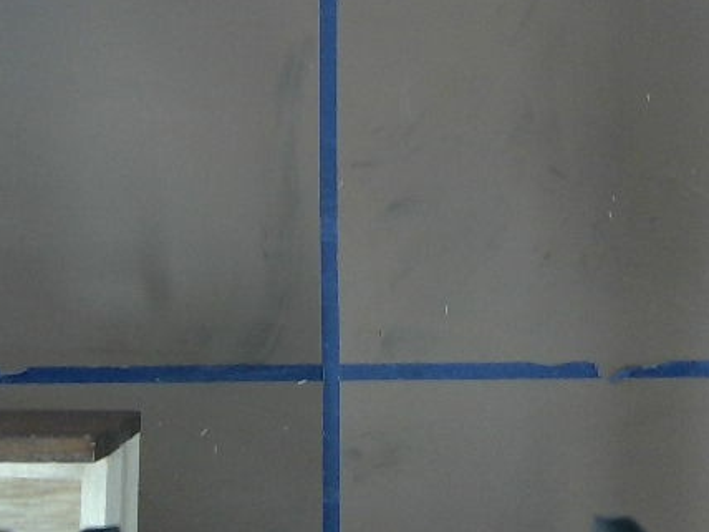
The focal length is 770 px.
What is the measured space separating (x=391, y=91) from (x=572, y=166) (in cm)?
11.2

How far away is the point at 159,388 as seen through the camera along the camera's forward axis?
43.5cm

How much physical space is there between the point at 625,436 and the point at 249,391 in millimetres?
219

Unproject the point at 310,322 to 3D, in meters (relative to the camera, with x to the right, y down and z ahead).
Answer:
(-0.025, 0.032, 0.441)

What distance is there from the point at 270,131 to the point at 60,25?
13.4 cm

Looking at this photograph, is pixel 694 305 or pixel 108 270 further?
pixel 694 305

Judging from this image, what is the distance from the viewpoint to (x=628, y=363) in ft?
1.502

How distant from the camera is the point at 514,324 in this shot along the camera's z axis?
45.1 cm

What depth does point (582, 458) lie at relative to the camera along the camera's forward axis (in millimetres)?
457

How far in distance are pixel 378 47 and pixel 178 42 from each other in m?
0.114

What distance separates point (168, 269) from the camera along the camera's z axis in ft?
1.422

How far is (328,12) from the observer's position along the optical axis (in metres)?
0.437

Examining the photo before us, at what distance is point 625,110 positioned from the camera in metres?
0.453

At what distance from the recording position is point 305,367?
44.2 cm

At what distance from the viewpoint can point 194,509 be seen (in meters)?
0.439

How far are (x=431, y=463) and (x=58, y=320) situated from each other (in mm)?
229

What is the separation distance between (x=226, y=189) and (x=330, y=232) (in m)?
0.065

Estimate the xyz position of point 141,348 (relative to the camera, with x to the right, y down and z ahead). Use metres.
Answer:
(-0.122, 0.048, 0.433)

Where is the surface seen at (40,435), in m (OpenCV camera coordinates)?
(-0.107, 0.058, 0.256)
